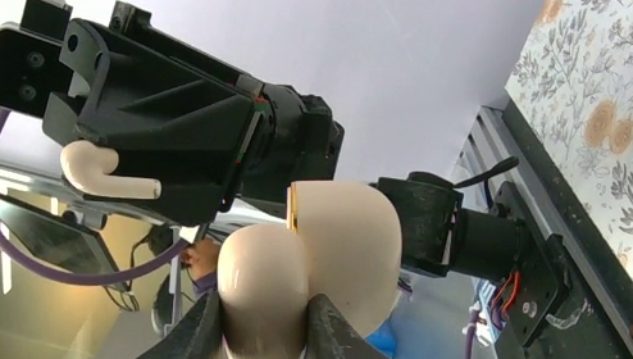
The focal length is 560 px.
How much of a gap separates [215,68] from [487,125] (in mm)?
575

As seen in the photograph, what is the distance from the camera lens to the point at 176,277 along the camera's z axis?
813 millimetres

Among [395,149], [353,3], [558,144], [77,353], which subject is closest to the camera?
[558,144]

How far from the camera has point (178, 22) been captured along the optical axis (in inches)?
30.48

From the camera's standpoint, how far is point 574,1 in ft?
2.000

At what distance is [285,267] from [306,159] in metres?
0.240

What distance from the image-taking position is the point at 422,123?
2.697 ft

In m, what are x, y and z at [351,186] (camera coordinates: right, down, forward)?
(0.009, 0.002, 0.152)

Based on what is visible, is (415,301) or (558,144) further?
(415,301)

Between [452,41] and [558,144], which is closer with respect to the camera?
[558,144]

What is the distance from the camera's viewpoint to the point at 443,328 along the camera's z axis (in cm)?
69.5

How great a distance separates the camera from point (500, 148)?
27.43 inches

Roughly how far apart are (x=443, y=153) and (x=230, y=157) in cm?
65.2

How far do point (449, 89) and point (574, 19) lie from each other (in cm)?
21.7

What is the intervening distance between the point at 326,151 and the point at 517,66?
1.424ft

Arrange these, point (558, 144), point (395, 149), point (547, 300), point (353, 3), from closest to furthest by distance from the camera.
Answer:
point (547, 300) < point (558, 144) < point (353, 3) < point (395, 149)

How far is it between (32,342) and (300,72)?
3.342 meters

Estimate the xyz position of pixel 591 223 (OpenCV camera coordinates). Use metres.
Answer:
(0.217, 0.036, 0.457)

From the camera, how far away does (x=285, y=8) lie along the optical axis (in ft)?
2.490

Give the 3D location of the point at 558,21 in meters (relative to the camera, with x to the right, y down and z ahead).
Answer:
(0.258, -0.169, 0.639)

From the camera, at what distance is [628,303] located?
0.384 metres

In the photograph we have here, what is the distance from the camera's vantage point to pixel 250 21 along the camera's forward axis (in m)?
0.769
